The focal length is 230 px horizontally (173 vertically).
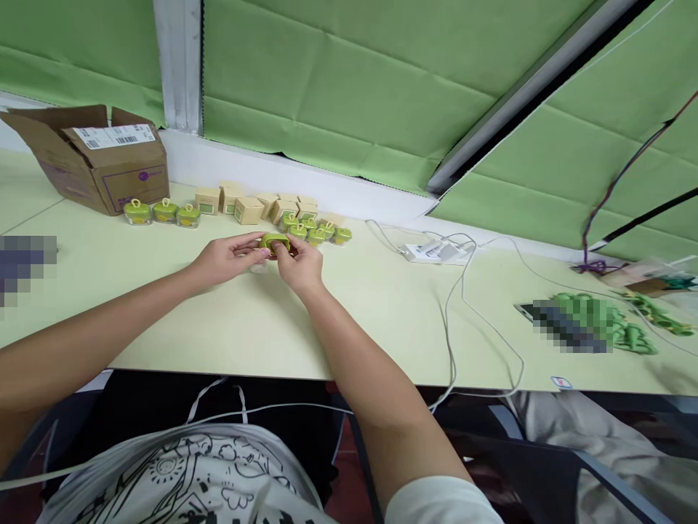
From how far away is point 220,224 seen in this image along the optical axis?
476 millimetres

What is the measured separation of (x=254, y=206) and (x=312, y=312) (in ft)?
1.119

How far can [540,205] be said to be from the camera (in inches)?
34.54

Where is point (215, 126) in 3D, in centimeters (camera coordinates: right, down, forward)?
(-32.9, -45.0, 51.2)

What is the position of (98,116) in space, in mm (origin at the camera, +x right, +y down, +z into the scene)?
(-470, -373, 331)

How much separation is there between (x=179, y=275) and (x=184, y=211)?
0.828 ft

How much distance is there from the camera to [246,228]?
513mm

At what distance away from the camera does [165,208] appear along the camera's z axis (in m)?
0.392

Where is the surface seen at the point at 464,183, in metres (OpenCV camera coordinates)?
(0.292, -0.277, 0.739)

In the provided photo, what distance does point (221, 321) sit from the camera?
327 millimetres

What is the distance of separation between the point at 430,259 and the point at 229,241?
0.550 metres

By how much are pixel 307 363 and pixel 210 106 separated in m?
0.762

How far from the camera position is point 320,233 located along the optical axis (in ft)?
1.782

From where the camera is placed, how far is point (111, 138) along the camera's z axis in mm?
297

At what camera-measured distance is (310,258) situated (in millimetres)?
345

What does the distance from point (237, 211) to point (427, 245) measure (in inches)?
19.99

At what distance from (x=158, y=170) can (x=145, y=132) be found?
0.085m

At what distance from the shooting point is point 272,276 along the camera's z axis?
0.415m
